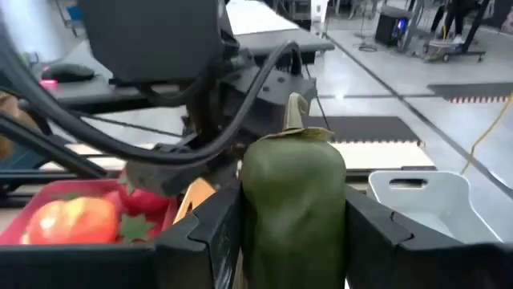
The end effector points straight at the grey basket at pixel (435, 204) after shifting 0.261 m to the right and 0.168 m down.
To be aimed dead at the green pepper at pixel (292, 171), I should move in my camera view up.
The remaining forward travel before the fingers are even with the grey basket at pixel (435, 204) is 0.247 m.
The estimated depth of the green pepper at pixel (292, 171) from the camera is 0.085 m.
